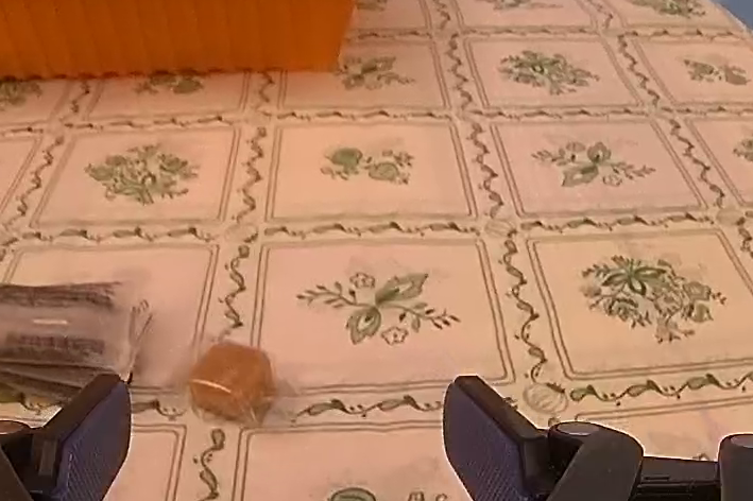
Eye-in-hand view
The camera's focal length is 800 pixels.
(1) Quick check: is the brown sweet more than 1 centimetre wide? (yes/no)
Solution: yes
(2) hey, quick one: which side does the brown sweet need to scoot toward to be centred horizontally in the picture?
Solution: right
